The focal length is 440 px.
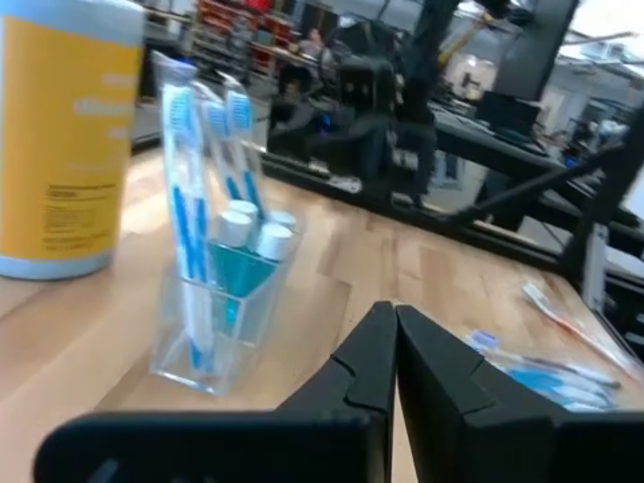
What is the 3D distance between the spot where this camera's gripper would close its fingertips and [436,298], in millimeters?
440

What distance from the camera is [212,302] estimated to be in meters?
0.294

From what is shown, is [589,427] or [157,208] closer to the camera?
[589,427]

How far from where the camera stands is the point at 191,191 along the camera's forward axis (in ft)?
1.000

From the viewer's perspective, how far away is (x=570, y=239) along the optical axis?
730 millimetres

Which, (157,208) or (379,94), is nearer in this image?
(379,94)

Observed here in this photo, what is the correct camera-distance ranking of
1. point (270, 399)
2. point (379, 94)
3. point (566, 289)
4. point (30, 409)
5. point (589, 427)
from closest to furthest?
point (589, 427) → point (30, 409) → point (270, 399) → point (379, 94) → point (566, 289)

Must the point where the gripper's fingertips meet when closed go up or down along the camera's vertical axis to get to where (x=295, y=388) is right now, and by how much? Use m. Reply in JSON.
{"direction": "down", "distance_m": 0.090}

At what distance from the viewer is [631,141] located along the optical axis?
0.637 m

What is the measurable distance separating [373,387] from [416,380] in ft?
0.063

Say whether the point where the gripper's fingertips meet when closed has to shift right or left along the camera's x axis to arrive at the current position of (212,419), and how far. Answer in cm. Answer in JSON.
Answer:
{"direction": "left", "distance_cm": 2.7}

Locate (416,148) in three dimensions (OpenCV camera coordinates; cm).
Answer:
(9.0, -8.8, 40.8)

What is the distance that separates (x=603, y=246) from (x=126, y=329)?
725 millimetres

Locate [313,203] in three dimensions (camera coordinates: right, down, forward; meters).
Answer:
(-0.013, -0.062, 0.706)

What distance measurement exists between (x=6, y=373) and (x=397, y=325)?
0.287m

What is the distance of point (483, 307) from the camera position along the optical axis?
540 millimetres

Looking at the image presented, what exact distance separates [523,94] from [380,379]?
134.3 centimetres

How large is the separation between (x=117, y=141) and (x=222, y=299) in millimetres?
154

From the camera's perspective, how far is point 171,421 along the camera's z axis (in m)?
0.036

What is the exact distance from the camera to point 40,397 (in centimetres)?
26.9

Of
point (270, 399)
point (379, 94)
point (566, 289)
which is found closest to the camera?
point (270, 399)

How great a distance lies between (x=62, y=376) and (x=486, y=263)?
582 millimetres

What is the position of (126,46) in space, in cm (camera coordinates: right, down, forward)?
(-13.6, -13.7, 31.4)

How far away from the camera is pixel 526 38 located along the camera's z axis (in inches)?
47.32

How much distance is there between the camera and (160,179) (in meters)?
0.620

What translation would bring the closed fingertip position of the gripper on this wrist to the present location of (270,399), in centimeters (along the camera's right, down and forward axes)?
(-5.5, 9.2, 20.3)

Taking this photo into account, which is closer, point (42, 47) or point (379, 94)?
point (42, 47)
